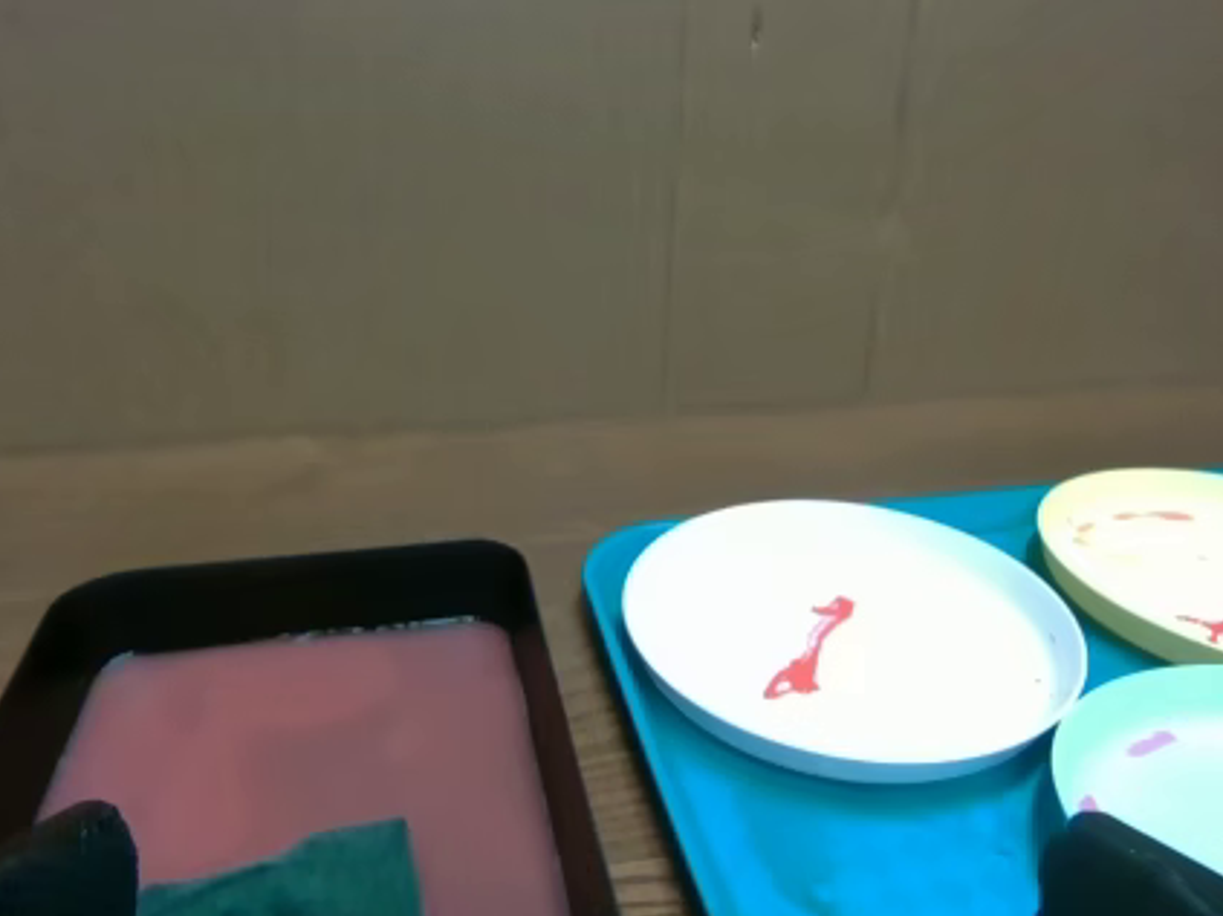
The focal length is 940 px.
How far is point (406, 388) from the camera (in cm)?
59.8
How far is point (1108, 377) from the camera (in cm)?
66.6
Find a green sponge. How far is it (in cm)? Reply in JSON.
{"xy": [313, 911], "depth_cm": 25.8}
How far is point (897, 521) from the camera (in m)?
0.458
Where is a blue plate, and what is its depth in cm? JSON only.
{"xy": [865, 882], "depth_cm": 29.7}
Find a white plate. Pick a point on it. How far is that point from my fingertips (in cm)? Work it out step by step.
Where the fingertips would meet: pixel (581, 855), depth: about 9.5 cm
White plate: pixel (860, 645), depth: about 39.8 cm
Forward = object depth - fingertip depth = 39.8 - 9.5 = 30.3 cm
Right of the fingertips: about 11.5 cm
Down from the fingertips: about 1.8 cm
Total distance = sqrt(forward^2 + right^2 + down^2) = sqrt(30.3^2 + 11.5^2 + 1.8^2) = 32.5 cm
